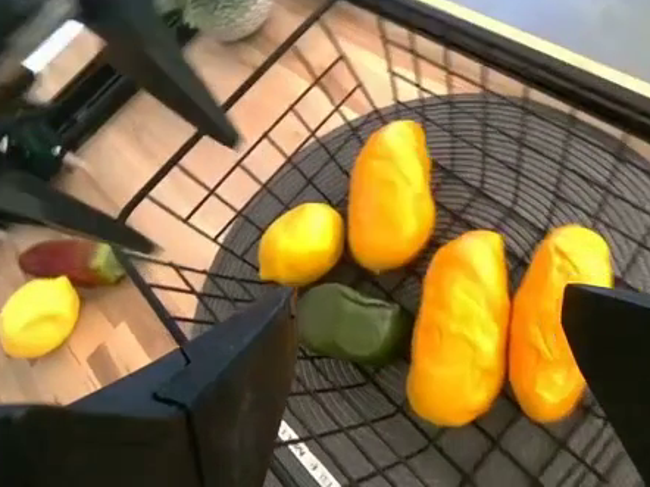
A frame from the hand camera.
My fingers vs the dark green avocado: how far apart, left to right?
[A] right by 3.4 cm [B] left by 3.4 cm
Answer: B
Determine the axial distance between the fingertips and the lemon.
[A] 21.1 cm [B] 46.4 cm [C] 31.3 cm [D] 68.9 cm
Answer: A
In gripper-forward terms, how far away is the dark green avocado from the tips?
[A] 57.6 cm [B] 16.0 cm [C] 8.4 cm [D] 30.4 cm
Answer: B
need to line the fingers up with the lemon, which way, left or right?
[A] right [B] left
Answer: B
From the gripper's perspective, how far above or below its aim is the dark green avocado?
[A] down by 10.6 cm [B] up by 10.6 cm
Answer: A
